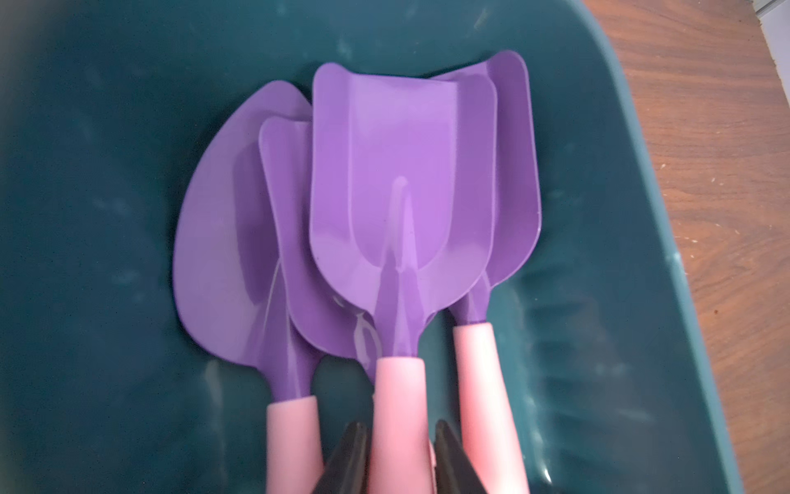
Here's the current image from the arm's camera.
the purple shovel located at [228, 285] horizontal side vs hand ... Left.
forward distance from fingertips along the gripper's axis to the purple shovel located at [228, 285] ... 2.5 cm.
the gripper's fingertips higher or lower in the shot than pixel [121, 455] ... Higher.
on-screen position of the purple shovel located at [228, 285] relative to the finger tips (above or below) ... Above.
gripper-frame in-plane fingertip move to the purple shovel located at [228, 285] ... Left: 6.1 cm, up: 3.7 cm.
